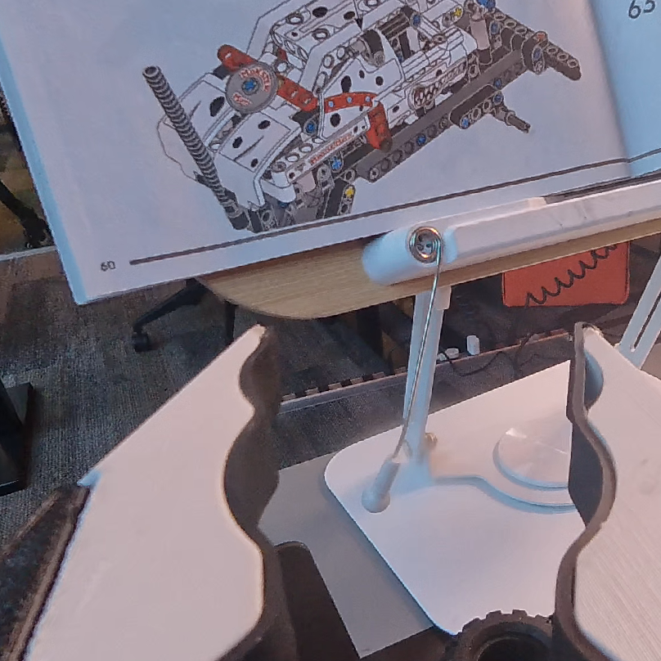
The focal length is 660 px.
the white stand near (468, 519) further from lens than pixel (616, 128)
Answer yes or no. yes
pixel (416, 559) further from lens than the open instruction booklet near (299, 44)
Answer yes or no. yes
pixel (101, 528) further from lens than pixel (504, 110)
Answer yes or no. no
